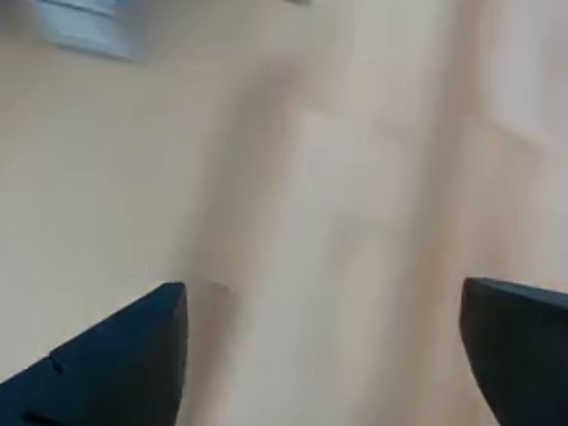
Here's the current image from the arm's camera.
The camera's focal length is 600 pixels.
[INFO] estimated 3D distance, the surface at x=188, y=191 to the surface at x=212, y=314: 14.9 centimeters
[INFO] the surface at x=89, y=131 / the surface at x=309, y=369 distance: 20.9 centimeters
[INFO] estimated depth of the surface at x=269, y=421: 37.1 centimeters
[INFO] nearer item, the surface at x=188, y=191 vs the surface at x=212, y=314: The surface at x=188, y=191
[INFO] the surface at x=269, y=421 distance from the surface at x=61, y=298: 17.9 centimeters
[INFO] nearer the camera, the surface at x=61, y=298 or the surface at x=177, y=96: The surface at x=61, y=298
[INFO] estimated depth of the surface at x=309, y=369: 38.5 centimeters
[INFO] sensor-to-surface at x=89, y=131 distance: 27.1 centimeters
